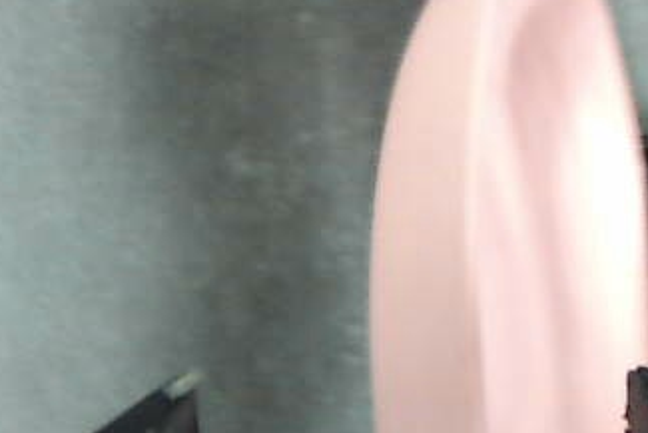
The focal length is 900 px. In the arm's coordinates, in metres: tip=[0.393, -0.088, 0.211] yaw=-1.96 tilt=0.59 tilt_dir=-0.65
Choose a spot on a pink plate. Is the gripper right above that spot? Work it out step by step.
Pink plate: at (549, 282)
Going straight down, the gripper lands at: (400, 396)
Gap right in the image ≈ 0.060 m
Gap up in the image ≈ 0.029 m
Image right, in the arm's axes = (cos(yaw), sin(yaw)) = (cos(-1.96), sin(-1.96)) = (-0.379, -0.925)
Image up, in the arm's axes = (-sin(yaw), cos(yaw)) = (0.925, -0.379)
Move = gap right * image right + gap up * image up = 0.060 * (-0.379, -0.925) + 0.029 * (0.925, -0.379) = (0.004, -0.066) m
Goal = tip + move = (0.393, -0.088) + (0.004, -0.066) = (0.397, -0.154) m
Length of the move = sqrt(0.004^2 + (-0.066)^2) = 0.066 m
Lined up (within 0.02 m)? 0.066 >= 0.02, so no
